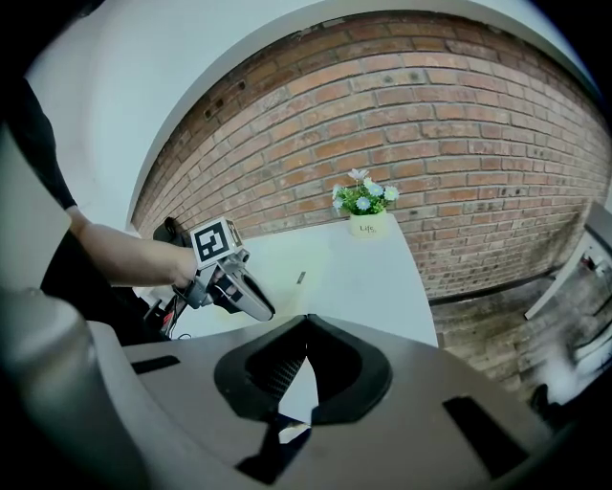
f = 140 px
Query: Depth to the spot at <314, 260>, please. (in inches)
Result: approx. 17.9 inches
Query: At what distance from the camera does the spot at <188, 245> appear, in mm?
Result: approx. 1064 millimetres
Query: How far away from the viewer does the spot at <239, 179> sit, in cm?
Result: approx. 58.5 centimetres
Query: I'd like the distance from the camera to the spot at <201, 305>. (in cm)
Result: approx. 21.6 centimetres
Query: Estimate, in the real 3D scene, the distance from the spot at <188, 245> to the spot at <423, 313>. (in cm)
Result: approx. 151.9 centimetres
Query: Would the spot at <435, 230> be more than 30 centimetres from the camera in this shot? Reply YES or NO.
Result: YES
